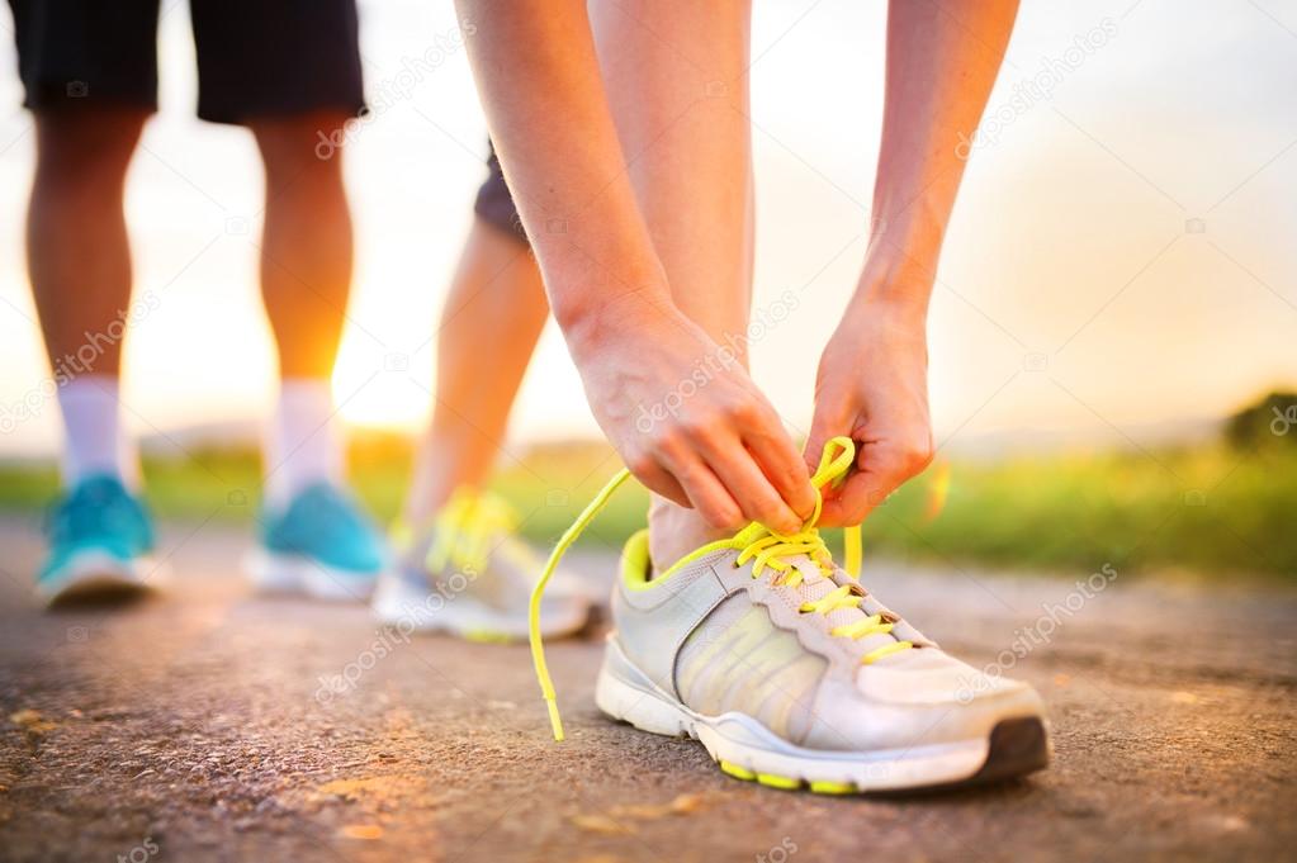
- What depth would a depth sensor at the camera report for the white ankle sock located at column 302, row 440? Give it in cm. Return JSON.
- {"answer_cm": 140}
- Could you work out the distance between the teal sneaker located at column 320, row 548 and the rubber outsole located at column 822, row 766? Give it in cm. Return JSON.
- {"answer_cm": 78}
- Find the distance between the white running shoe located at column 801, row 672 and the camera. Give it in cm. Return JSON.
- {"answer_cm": 77}
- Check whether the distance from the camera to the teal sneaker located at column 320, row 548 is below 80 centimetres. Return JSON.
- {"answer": false}
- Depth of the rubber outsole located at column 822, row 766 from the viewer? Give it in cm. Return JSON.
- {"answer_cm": 74}
